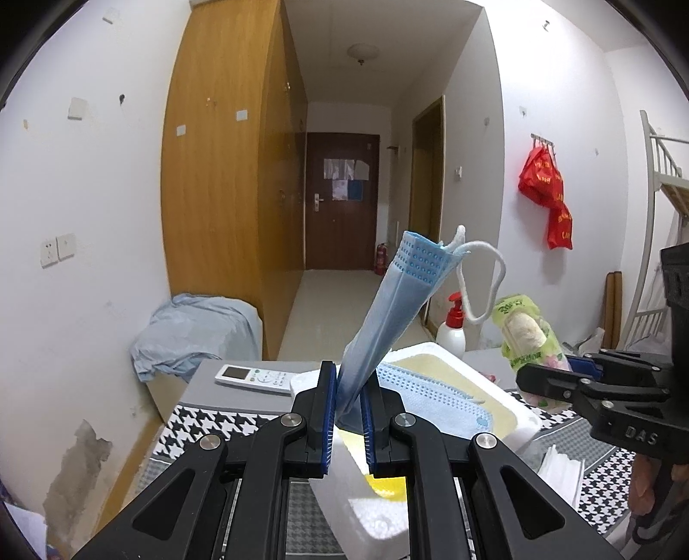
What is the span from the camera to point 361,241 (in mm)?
3824

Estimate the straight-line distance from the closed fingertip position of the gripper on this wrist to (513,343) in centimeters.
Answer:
11.3

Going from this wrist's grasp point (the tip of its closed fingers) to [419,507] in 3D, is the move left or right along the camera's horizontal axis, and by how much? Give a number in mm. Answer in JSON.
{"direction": "right", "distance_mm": 17}

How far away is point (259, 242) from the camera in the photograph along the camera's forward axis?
4.240ft

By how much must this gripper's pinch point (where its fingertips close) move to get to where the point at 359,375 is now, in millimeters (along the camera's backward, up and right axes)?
(34, 6, 5)

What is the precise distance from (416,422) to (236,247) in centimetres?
136.7

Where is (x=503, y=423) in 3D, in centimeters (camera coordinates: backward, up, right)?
(-18.4, -10.8, 13.7)

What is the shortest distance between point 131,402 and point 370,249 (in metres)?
3.526

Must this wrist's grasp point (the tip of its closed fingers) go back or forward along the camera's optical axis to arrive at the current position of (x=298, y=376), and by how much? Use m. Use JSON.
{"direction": "forward", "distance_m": 0.116}

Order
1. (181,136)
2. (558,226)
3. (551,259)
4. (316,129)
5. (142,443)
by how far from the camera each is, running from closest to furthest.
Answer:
(142,443)
(181,136)
(558,226)
(551,259)
(316,129)

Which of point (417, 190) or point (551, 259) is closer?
point (551, 259)

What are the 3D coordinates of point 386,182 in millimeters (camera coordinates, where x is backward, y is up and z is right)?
(-3528, 1681, 573)

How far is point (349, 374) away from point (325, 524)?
0.848ft

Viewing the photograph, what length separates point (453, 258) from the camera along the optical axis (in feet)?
0.263

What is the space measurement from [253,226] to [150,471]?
46.77 inches

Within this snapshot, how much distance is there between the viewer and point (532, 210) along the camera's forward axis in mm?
1168

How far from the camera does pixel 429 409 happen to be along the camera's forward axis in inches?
4.85

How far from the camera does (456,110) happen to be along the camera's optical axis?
145.1 cm

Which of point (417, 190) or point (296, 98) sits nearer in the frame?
point (296, 98)

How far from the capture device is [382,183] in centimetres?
353.0

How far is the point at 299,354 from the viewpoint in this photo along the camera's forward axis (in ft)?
6.149

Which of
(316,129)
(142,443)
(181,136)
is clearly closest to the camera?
(142,443)

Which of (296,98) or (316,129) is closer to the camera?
(296,98)

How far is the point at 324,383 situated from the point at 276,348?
1.751 m

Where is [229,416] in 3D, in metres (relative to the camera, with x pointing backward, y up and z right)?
(-0.374, -0.190, -0.190)

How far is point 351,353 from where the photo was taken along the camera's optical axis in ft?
0.327

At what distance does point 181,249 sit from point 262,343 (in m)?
0.713
